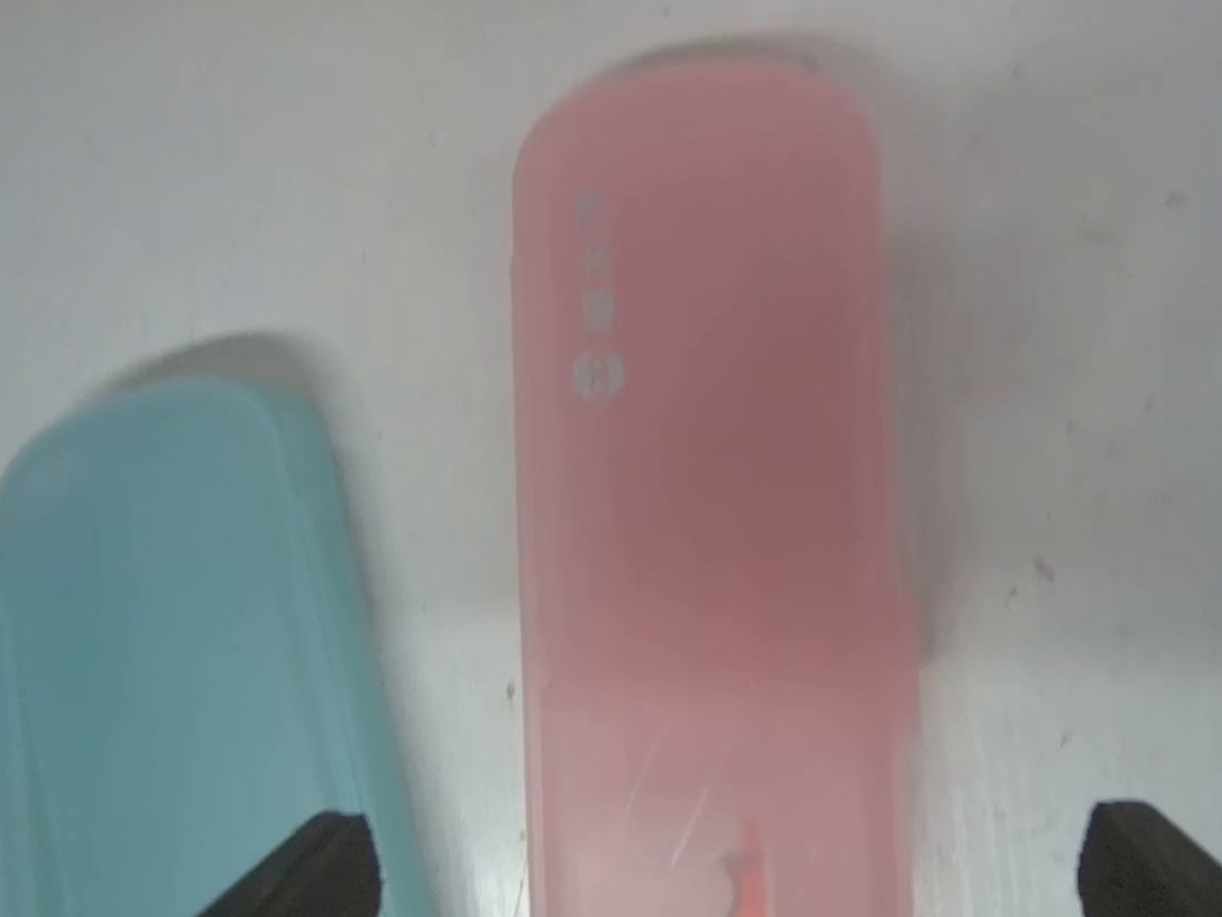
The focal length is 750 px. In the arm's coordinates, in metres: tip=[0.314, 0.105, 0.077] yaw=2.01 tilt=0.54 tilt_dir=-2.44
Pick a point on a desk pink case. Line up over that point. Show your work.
Desk pink case: pixel (704, 459)
Going straight down, the gripper lands at: (719, 681)
Error right in the image ≈ -0.004 m
Error up in the image ≈ 0.042 m
Image right, in the arm's axes = (cos(yaw), sin(yaw)) = (cos(2.01), sin(2.01)) = (-0.425, 0.905)
Image up, in the arm's axes = (-sin(yaw), cos(yaw)) = (-0.905, -0.425)
Move = error right × image right + error up × image up = -0.004 × (-0.425, 0.905) + 0.042 × (-0.905, -0.425) = (-0.036, -0.021) m
Target = tip + move = (0.314, 0.105) + (-0.036, -0.021) = (0.278, 0.084) m
Length of the move = √((-0.036)² + (-0.021)²) = 0.042 m
Lined up to begin with (within 0.02 m)? 0.042 ≥ 0.02, so no
